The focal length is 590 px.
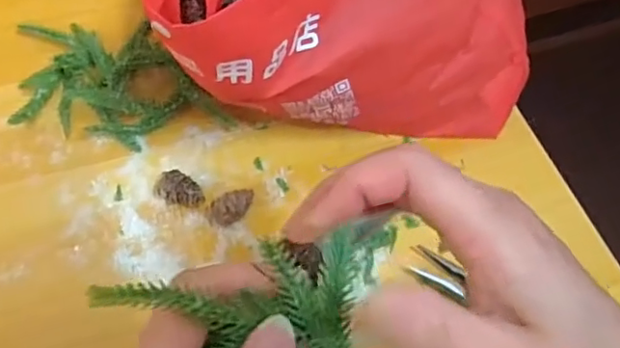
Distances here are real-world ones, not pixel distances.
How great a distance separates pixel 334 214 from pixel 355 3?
0.221m

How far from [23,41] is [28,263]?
220 mm

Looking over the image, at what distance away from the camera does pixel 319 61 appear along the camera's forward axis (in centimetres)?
38.4

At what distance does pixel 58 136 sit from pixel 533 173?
39.0 centimetres

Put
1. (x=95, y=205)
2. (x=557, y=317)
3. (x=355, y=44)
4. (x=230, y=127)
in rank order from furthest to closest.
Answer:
1. (x=230, y=127)
2. (x=95, y=205)
3. (x=355, y=44)
4. (x=557, y=317)

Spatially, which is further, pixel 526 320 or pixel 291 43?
pixel 291 43

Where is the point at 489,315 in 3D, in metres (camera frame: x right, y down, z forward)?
(0.056, 0.044, 0.192)

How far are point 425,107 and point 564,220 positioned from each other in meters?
0.141

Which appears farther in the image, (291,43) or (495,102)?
(495,102)

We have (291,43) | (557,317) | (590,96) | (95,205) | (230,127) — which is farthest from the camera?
(590,96)

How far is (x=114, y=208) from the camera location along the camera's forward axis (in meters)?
0.443

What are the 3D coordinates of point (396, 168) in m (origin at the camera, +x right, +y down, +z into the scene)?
(0.028, -0.002, 0.189)

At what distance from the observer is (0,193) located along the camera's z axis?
0.445m

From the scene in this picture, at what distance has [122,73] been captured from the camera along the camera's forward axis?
1.548ft

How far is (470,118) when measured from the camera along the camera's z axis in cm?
48.5

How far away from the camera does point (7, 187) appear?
1.470ft

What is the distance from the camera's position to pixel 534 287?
18.3cm

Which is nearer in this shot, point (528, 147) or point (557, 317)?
point (557, 317)

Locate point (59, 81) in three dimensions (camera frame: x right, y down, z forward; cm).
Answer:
(-20.8, -7.7, 48.1)

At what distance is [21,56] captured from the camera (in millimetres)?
513

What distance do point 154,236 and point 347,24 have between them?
0.206 m

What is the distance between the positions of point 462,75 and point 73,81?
0.316 meters

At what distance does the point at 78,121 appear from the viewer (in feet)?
1.581
